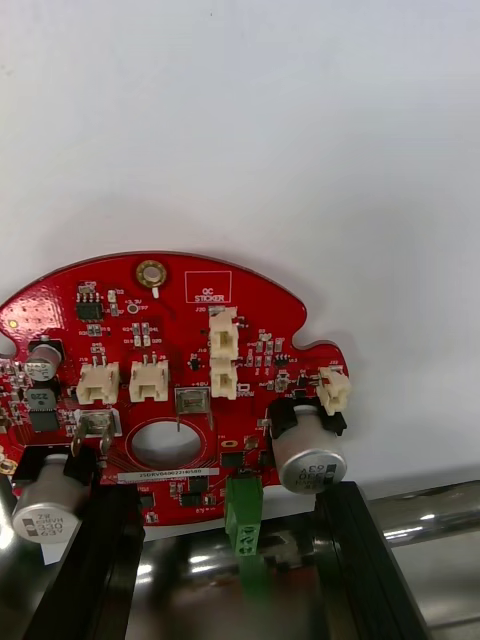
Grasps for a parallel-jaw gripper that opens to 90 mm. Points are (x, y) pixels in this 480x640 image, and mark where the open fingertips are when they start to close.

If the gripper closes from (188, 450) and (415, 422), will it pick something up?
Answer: Yes

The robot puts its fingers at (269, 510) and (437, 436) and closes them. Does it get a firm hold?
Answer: No

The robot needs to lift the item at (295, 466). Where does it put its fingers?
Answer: [[223, 463], [408, 374]]

